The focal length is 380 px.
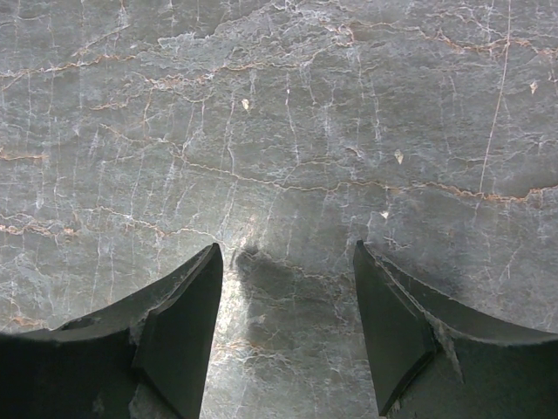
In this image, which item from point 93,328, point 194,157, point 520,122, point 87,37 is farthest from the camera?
point 87,37

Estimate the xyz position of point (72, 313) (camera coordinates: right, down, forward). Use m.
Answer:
(-0.100, 0.051, 0.185)

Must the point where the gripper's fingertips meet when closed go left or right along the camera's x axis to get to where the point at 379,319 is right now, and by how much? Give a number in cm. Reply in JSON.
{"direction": "right", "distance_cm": 2.6}

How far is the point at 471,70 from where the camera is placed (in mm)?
150

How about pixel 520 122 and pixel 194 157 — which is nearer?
pixel 520 122

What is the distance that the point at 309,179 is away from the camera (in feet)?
0.532

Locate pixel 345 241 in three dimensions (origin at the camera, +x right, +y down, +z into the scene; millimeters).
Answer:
(28, 13, 155)

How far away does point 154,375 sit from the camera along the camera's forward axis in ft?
0.252

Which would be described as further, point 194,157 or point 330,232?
point 194,157

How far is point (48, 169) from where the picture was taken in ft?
0.652

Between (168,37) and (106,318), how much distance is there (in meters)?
0.155

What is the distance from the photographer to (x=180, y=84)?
7.25 inches

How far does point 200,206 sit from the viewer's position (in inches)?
6.85

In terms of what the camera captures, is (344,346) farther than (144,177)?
No

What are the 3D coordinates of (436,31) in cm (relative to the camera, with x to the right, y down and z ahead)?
(6.6, -7.5, 15.5)

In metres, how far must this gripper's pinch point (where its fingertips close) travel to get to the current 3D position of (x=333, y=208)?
0.028

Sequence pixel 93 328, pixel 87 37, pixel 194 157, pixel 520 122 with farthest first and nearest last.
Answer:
1. pixel 87 37
2. pixel 194 157
3. pixel 520 122
4. pixel 93 328

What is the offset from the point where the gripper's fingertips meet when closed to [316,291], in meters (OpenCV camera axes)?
(0.012, 0.017, 0.007)

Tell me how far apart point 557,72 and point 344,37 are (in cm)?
8.6

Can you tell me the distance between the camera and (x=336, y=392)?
0.150 m

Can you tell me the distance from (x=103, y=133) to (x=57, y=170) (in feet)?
0.104

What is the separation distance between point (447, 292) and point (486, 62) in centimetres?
9.4

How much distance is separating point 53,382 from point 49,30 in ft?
0.726

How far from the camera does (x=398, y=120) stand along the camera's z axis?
155 mm

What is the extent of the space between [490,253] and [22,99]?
0.244 meters

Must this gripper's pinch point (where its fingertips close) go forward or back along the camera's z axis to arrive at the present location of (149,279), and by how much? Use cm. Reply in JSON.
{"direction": "forward", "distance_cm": 2.7}

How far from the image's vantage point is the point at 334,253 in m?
0.156
